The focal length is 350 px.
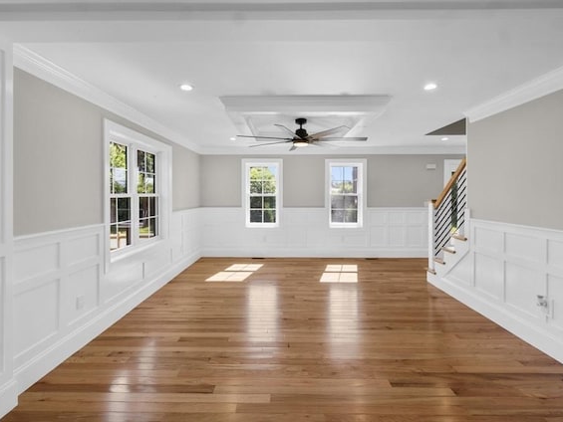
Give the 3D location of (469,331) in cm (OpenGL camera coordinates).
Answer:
(189, -121, -348)

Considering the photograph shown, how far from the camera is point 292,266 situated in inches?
265

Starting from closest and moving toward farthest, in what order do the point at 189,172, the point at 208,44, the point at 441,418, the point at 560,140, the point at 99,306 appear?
the point at 441,418, the point at 208,44, the point at 560,140, the point at 99,306, the point at 189,172

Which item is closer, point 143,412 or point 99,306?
point 143,412

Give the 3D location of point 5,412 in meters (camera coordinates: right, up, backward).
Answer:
(-1.72, -1.25, -2.18)

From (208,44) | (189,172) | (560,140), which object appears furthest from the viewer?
(189,172)

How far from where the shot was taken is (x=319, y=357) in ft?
9.50

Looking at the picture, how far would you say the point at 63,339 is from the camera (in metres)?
2.91

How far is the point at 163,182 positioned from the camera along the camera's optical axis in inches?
213

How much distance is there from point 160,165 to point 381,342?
405 centimetres

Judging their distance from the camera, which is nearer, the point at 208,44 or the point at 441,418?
the point at 441,418

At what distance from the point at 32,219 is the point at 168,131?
3.20 metres

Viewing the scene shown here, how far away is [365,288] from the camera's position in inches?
202

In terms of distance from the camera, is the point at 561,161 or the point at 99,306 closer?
the point at 561,161

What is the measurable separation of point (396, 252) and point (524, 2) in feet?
20.5

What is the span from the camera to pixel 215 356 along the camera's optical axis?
116 inches

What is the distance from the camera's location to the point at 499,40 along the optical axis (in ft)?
6.72

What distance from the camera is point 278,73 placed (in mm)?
3075

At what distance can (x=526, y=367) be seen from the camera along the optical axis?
9.01ft

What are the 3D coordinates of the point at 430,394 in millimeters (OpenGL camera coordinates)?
(1019, -1253, -2365)

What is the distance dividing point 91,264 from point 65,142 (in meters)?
1.15

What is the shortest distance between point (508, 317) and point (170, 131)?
5151 millimetres

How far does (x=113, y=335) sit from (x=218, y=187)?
4.68m
